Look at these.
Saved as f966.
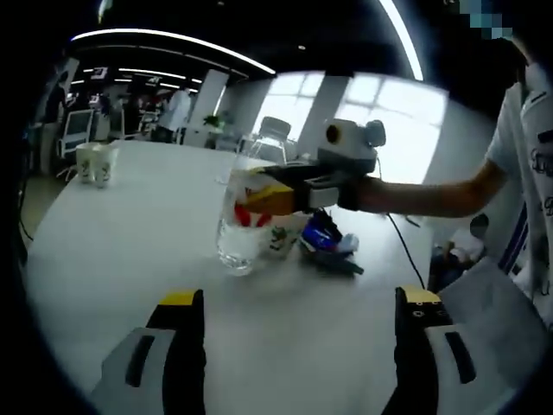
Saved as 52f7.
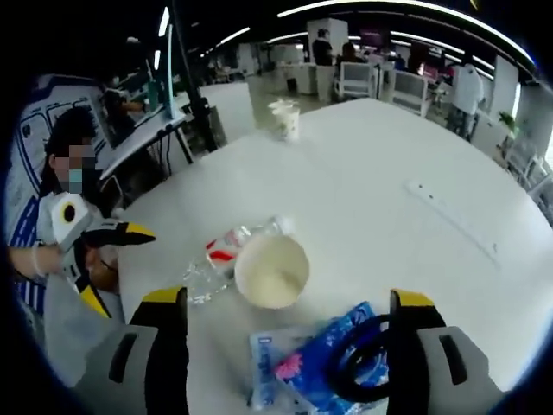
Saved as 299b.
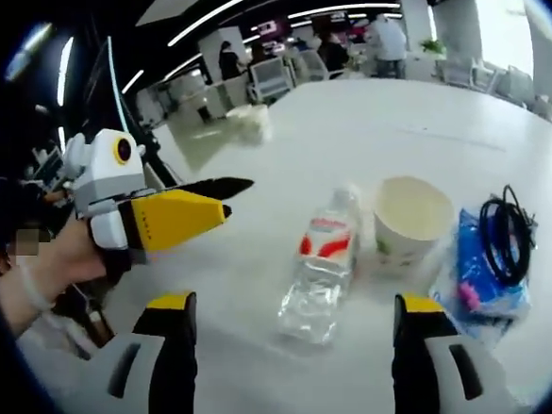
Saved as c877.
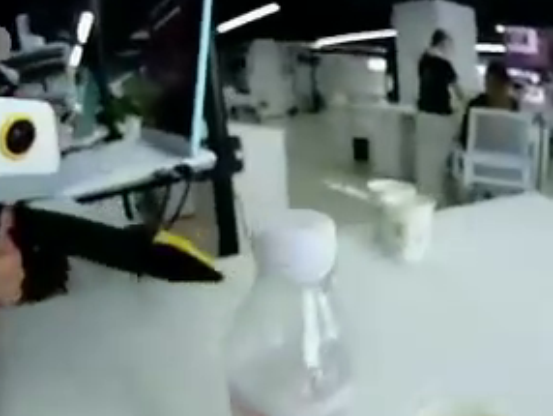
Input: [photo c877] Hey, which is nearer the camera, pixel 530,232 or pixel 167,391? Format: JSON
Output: {"estimate": "pixel 167,391"}
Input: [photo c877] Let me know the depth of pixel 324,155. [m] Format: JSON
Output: {"estimate_m": 4.92}
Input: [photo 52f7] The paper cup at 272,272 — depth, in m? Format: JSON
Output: {"estimate_m": 0.22}
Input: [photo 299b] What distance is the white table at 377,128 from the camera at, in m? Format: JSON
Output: {"estimate_m": 0.37}
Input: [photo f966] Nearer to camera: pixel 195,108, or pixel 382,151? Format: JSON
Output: {"estimate": "pixel 382,151"}
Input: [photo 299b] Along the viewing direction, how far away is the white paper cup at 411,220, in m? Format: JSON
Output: {"estimate_m": 0.12}
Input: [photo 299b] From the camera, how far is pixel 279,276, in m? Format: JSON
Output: {"estimate_m": 0.21}
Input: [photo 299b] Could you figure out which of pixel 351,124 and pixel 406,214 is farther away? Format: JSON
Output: {"estimate": "pixel 351,124"}
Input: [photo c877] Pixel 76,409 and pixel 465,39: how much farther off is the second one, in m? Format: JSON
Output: {"estimate_m": 4.29}
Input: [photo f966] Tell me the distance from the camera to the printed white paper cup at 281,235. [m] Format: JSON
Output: {"estimate_m": 0.26}
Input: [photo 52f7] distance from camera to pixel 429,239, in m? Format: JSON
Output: {"estimate_m": 0.23}
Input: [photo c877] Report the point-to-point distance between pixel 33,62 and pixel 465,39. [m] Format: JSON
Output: {"estimate_m": 4.95}
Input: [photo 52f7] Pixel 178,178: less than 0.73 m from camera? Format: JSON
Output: {"estimate": true}
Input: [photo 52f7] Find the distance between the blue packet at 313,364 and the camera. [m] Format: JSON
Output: {"estimate_m": 0.13}
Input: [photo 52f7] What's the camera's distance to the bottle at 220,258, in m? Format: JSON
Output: {"estimate_m": 0.20}
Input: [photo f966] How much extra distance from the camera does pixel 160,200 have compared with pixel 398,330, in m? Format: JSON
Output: {"estimate_m": 0.22}
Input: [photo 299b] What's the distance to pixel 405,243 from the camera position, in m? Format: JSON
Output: {"estimate_m": 0.12}
